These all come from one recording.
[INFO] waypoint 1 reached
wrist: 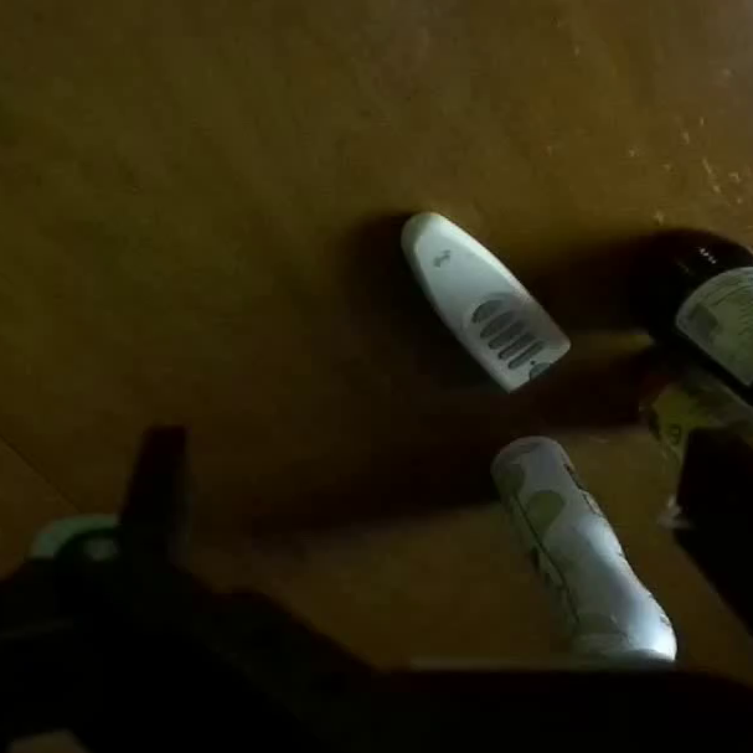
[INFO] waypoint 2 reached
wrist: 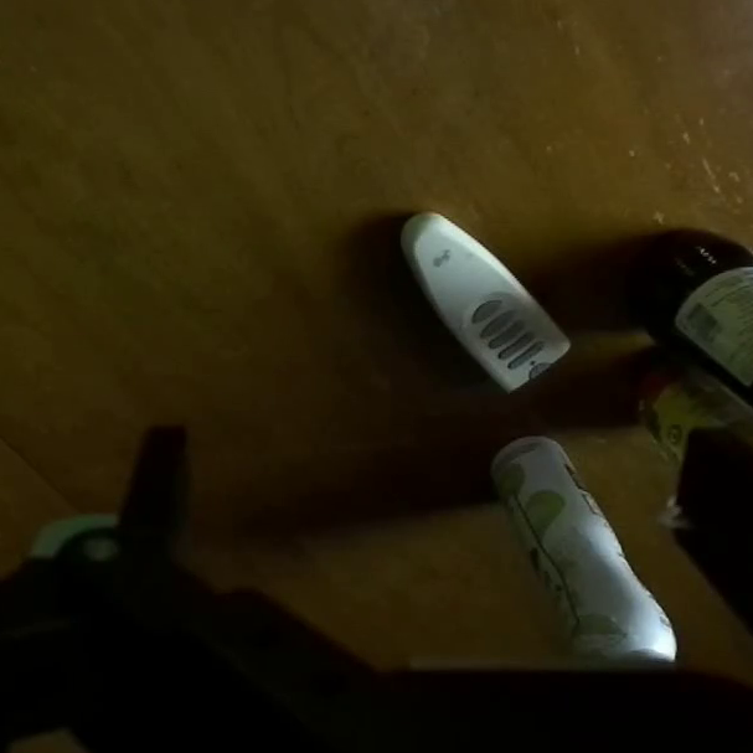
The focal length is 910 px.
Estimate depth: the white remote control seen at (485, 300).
535 millimetres.

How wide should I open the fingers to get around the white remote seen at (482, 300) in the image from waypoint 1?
48 millimetres.

